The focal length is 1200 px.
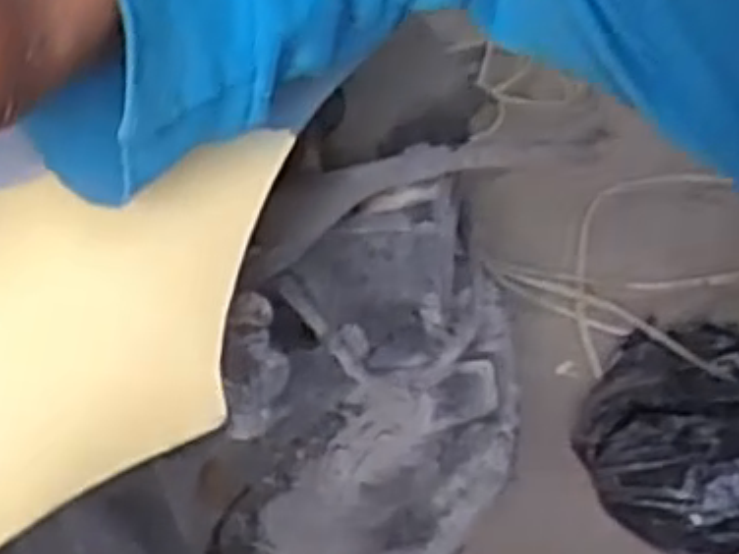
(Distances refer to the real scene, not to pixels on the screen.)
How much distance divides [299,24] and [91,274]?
0.348 ft

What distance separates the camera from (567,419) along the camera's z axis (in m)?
1.18

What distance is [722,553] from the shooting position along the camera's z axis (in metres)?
1.04

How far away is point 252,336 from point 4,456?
0.12 m

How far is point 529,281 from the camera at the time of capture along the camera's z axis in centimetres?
127.7

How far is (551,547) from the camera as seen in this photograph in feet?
3.46

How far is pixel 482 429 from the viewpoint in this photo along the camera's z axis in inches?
33.31

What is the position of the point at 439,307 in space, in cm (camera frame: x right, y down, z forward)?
(4.8, 2.1, 84.1)

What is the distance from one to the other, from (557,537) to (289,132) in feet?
2.45

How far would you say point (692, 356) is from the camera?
116.5cm

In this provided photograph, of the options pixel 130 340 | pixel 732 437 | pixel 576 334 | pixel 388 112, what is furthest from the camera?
pixel 576 334

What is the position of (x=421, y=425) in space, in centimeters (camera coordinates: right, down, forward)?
(3.6, 10.3, 85.2)

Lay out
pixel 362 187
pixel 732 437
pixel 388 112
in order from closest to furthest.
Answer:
pixel 362 187, pixel 388 112, pixel 732 437

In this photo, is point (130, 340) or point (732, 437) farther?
point (732, 437)

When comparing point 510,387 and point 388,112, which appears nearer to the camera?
point 388,112

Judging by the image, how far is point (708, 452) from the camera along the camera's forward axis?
1.04 metres

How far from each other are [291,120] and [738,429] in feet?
2.49

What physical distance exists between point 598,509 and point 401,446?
320 mm

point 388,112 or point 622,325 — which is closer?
point 388,112

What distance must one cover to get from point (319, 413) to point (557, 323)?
0.42m

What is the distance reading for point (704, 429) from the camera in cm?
104.2

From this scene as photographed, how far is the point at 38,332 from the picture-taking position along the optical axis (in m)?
0.37

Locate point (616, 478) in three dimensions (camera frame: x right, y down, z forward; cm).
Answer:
(20.9, 17.1, 105.0)
